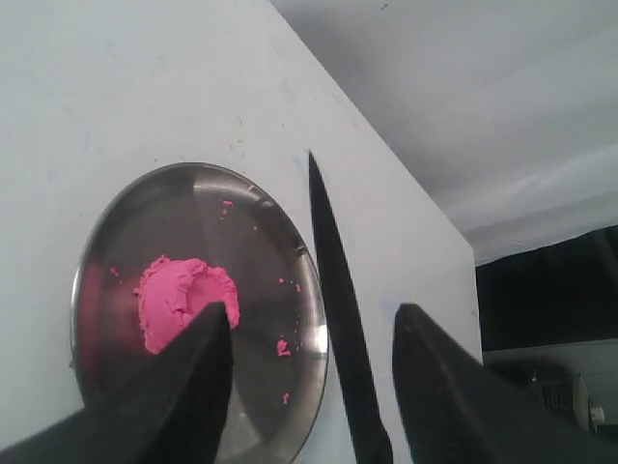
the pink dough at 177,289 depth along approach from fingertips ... 18.3 cm
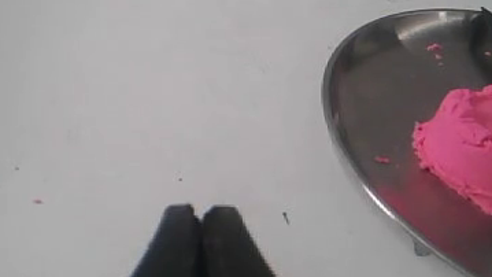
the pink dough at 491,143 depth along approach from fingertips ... 20.2 cm
